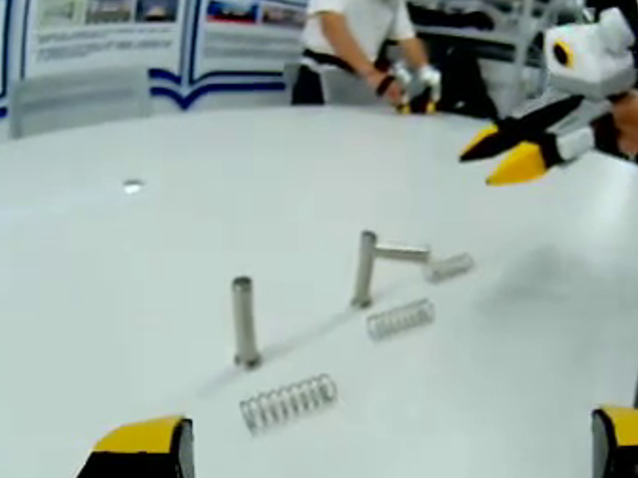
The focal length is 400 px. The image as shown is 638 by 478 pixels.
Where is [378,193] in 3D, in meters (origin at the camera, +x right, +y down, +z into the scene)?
(0.083, -0.065, 0.562)

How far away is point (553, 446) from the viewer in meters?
0.176

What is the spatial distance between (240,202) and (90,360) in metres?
0.296

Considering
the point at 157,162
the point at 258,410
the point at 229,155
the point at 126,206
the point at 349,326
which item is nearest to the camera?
the point at 258,410

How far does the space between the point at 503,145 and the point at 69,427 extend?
0.397 meters

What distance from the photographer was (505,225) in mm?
485

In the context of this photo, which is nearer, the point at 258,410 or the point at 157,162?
the point at 258,410

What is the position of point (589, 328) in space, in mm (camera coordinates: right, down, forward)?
(225, 78, 279)

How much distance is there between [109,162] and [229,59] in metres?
2.026

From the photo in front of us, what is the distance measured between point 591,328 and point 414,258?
7.07 inches

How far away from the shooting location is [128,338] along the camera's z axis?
248mm

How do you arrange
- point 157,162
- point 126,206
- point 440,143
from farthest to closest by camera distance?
1. point 440,143
2. point 157,162
3. point 126,206

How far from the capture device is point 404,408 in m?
0.211

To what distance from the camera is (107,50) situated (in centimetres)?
180.9

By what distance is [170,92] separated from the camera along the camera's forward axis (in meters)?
2.194

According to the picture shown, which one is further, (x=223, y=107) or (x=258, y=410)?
(x=223, y=107)

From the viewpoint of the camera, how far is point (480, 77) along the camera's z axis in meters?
2.396

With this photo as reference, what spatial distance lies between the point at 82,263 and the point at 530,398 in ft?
1.225

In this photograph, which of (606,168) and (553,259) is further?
(606,168)

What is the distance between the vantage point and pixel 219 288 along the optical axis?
0.314 metres

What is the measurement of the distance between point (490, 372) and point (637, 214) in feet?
2.092

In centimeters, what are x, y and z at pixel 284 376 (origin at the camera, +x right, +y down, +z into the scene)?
(-2.2, 8.2, 23.2)

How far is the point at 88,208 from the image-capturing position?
1.436ft
